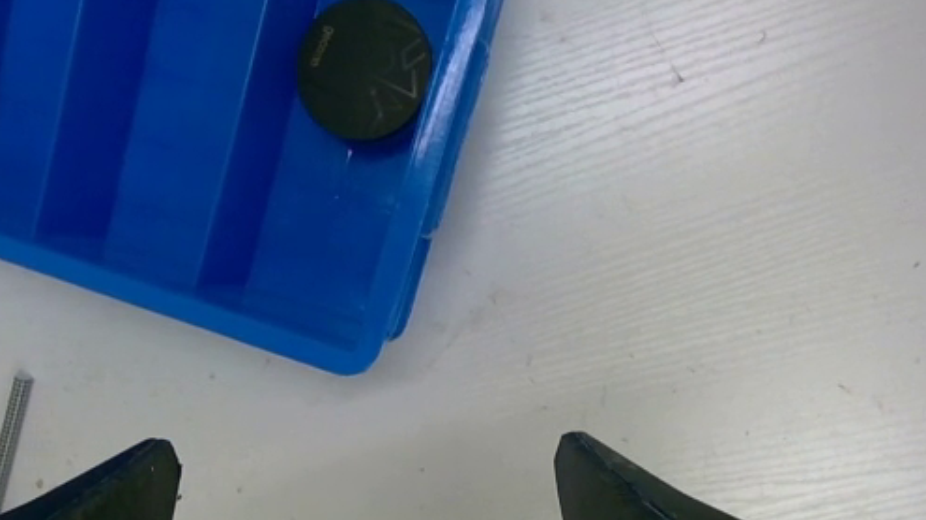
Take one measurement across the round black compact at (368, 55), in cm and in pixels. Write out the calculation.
Real span ≈ 6.2 cm
Edges: (335, 134), (392, 0)
Span in the image = √((392 - 335)² + (134 - 0)²) = 146 px
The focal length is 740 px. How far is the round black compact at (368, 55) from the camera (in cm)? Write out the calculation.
Distance = focal length × real span / span in the image = 740 × 6.2 / 146 = 31.4 cm
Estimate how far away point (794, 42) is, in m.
0.320
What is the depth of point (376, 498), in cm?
38.5
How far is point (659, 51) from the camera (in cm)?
33.1
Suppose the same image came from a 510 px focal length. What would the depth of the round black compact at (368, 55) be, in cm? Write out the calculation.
Distance = focal length × real span / span in the image = 510 × 6.2 / 146 = 21.7 cm
